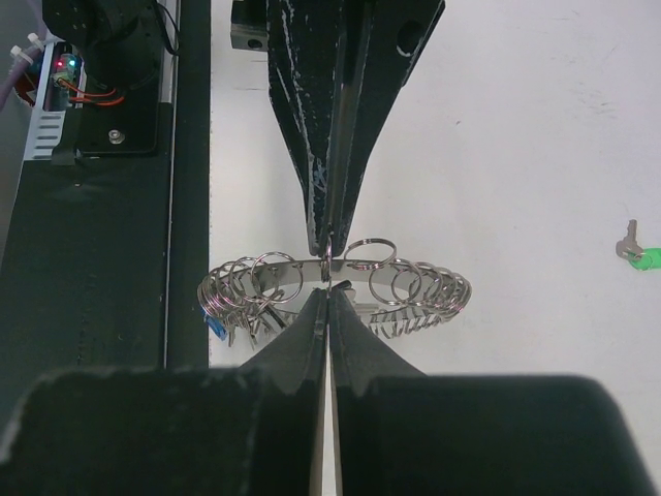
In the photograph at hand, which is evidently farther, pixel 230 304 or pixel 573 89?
pixel 573 89

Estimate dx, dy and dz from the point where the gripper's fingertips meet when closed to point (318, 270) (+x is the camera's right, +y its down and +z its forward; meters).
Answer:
(-0.004, -0.011, 0.015)

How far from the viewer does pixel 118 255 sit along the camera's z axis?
346 millimetres

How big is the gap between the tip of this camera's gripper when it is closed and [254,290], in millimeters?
47

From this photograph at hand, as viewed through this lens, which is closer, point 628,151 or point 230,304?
point 230,304

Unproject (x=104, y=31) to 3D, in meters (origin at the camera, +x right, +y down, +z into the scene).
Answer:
(-0.184, -0.180, 0.324)

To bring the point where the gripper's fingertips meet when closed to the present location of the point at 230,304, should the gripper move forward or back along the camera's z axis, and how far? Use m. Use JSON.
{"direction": "forward", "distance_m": 0.040}

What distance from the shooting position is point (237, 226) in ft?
1.226

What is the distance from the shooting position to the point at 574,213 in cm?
42.7

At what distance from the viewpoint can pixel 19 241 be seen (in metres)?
0.339

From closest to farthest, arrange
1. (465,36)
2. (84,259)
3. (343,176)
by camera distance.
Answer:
1. (343,176)
2. (84,259)
3. (465,36)

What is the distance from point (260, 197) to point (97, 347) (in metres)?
0.188

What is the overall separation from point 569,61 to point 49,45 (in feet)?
2.010

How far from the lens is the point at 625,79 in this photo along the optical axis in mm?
513

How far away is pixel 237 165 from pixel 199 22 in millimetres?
204

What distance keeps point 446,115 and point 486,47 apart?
133mm

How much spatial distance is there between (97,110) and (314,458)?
434 mm

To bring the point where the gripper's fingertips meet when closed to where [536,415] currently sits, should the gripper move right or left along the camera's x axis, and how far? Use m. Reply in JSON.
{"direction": "right", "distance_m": 0.017}

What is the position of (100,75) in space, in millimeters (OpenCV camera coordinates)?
(-222, -170, 383)

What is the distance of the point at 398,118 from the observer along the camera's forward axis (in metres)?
0.444

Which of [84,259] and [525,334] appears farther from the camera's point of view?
[525,334]

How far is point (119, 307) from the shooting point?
13.03 inches

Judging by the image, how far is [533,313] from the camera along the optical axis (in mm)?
379

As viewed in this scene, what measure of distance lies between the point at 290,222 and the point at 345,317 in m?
0.274

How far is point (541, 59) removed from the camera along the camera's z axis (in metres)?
0.507

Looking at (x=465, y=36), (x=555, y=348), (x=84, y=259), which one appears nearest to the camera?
(x=84, y=259)

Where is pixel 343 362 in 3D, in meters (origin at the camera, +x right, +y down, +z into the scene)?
(0.002, 0.023, 0.084)
